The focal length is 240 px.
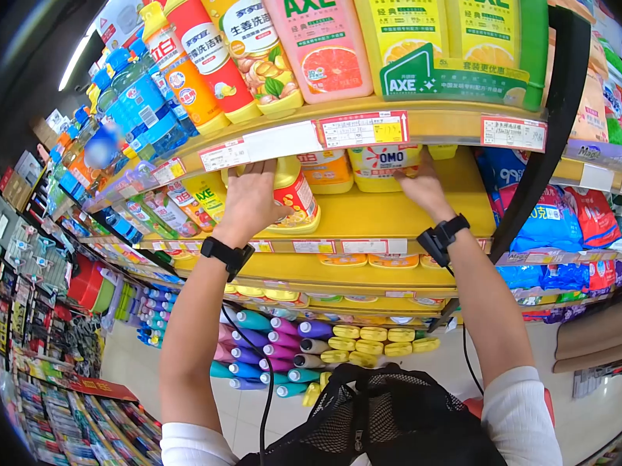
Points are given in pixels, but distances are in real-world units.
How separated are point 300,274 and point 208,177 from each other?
0.446 meters

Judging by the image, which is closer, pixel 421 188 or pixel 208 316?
pixel 208 316

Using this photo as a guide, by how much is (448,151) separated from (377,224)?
10.22 inches

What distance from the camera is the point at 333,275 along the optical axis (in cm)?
74.9

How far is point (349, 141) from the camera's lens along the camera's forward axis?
24.9cm

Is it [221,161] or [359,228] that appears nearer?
[221,161]

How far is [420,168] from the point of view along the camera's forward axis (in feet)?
1.225

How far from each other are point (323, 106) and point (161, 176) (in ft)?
1.035

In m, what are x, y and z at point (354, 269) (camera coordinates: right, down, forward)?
(0.135, 0.112, 0.726)

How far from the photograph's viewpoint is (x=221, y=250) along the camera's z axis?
0.987ft

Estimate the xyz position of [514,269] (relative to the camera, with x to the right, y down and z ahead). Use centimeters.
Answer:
(59.3, 10.2, 50.4)

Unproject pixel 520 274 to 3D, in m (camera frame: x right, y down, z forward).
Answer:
(0.626, 0.119, 0.499)

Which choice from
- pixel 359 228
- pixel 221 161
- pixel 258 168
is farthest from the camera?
pixel 359 228

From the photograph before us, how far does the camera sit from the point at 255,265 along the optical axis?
0.792 metres

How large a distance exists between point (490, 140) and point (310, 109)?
0.682 ft

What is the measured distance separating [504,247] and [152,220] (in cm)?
86.1

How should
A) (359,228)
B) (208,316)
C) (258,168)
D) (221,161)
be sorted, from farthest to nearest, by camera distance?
1. (359,228)
2. (258,168)
3. (221,161)
4. (208,316)

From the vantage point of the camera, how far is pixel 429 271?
2.053ft

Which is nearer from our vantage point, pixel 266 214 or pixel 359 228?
pixel 266 214

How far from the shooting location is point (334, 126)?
243mm

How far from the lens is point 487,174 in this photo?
435mm

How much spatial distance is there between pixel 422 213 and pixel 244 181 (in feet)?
1.055

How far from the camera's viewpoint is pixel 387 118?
0.219 m
